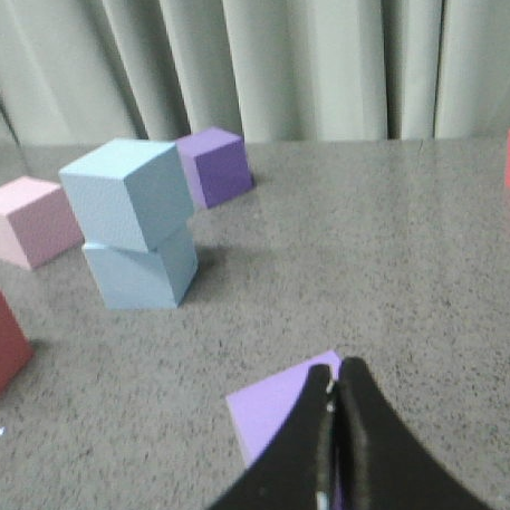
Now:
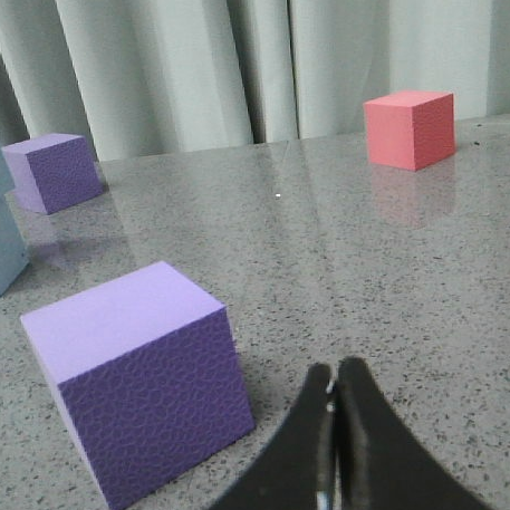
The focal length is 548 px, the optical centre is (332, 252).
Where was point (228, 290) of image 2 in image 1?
[368, 338]
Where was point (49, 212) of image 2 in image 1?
[208, 206]
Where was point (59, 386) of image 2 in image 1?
hidden
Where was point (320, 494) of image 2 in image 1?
on the gripper
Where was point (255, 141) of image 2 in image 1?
[389, 133]
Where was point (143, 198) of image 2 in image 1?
[288, 200]
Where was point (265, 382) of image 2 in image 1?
hidden
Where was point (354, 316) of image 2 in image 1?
[483, 396]
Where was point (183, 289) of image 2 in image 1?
hidden
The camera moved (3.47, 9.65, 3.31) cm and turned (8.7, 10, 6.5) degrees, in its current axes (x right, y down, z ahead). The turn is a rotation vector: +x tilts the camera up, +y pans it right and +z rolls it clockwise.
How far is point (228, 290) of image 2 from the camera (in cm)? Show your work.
Match in image 1: (368, 338)
Lens distortion: small
With the camera's turn undone = (368, 338) rotated by (-8.7, -10, -6.5) degrees = (286, 427)
Shift in y = 427 - 290 = 137 px
Pixels from centre = 427 - 252 = 175 px
Depth = (focal length * move down - pixels from centre * move ahead) / shift = (548 * 9.65 - 175 * 3.31) / 137 = (5288.2 - 579.25) / 137 = 4708.95 / 137 = 34.4 cm
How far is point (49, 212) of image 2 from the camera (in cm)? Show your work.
Match in image 1: (208, 206)
Lens distortion: small
With the camera's turn undone = (208, 206) rotated by (-8.7, -10, -6.5) degrees = (102, 310)
Shift in y = 310 - 212 = 98 px
Pixels from centre = 310 - 252 = 58 px
Depth = (focal length * move down - pixels from centre * move ahead) / shift = (548 * 9.65 - 58 * 3.31) / 98 = (5288.2 - 191.98) / 98 = 5096.22 / 98 = 52.0 cm
